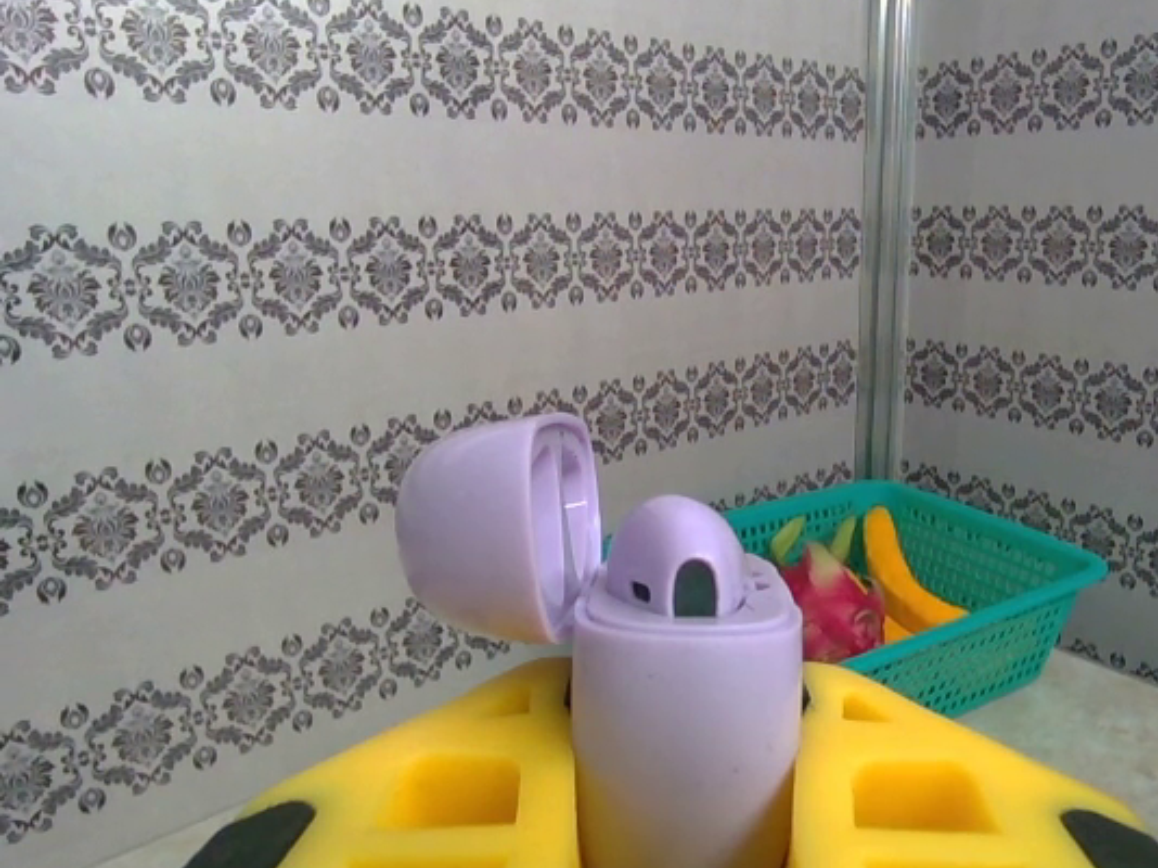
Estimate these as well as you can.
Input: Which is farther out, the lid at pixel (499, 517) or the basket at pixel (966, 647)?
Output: The basket
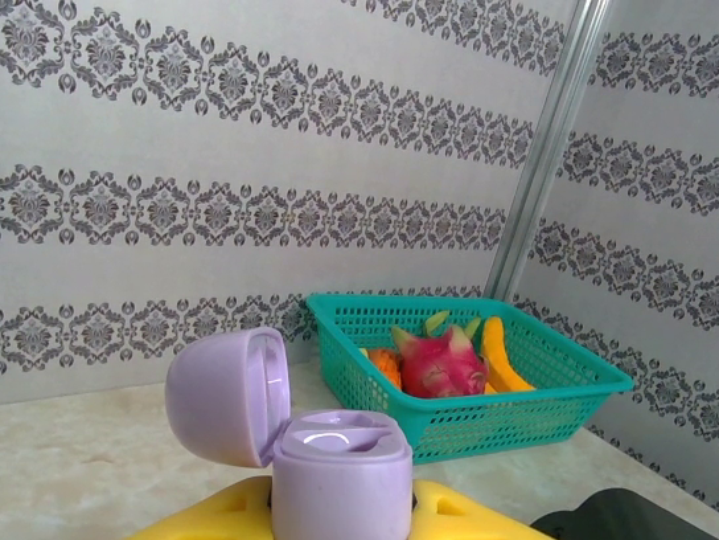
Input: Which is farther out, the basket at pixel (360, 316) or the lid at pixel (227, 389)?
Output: The basket
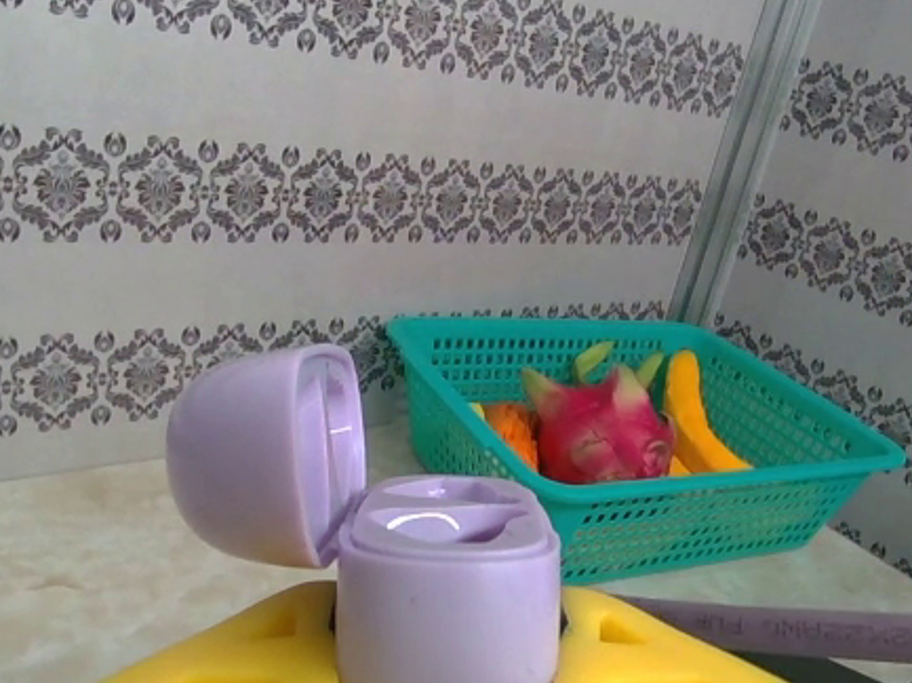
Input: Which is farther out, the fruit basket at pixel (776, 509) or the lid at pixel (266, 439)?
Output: The fruit basket
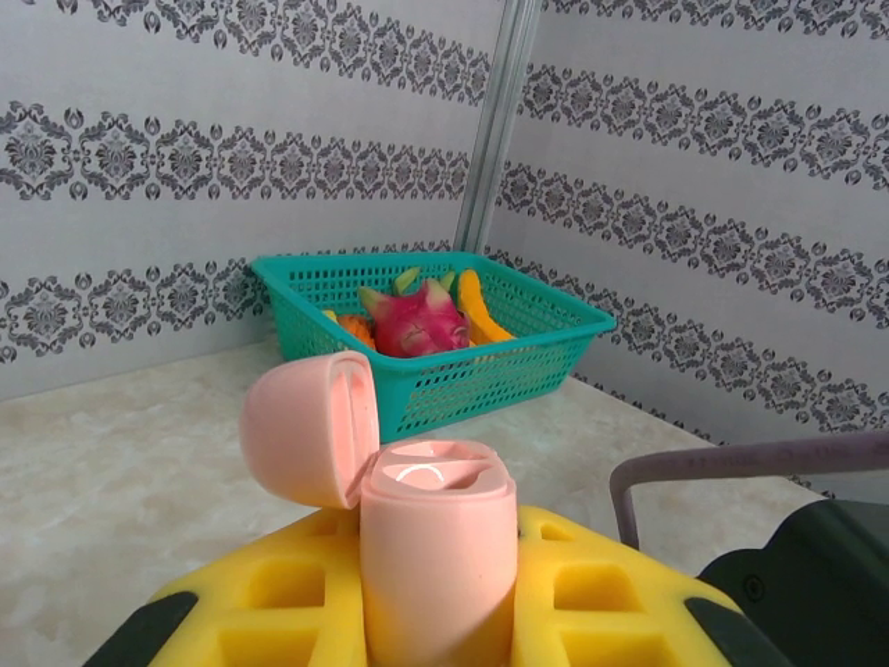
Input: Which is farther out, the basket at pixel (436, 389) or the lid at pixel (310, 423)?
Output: The basket
